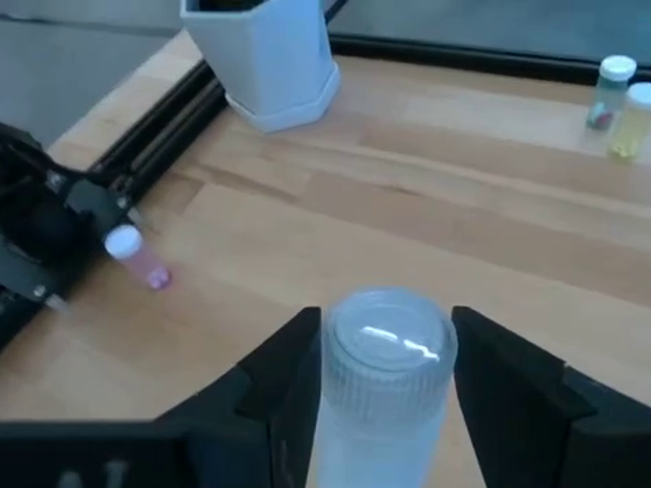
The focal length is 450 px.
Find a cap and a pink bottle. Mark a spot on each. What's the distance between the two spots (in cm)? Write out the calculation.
Cap: pixel (618, 66), depth ≈ 37.1 cm
Pink bottle: pixel (124, 241), depth ≈ 35.3 cm
Offset in the image plane ≈ 43.1 cm
Depth offset = 37.1 − 35.3 = 1.8 cm
Total distance = √(offset in the image plane² + depth offset²) = √(43.1² + 1.8²) = 43.1 cm
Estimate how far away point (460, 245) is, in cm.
36.8
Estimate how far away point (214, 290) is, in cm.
38.7
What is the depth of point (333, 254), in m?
0.386
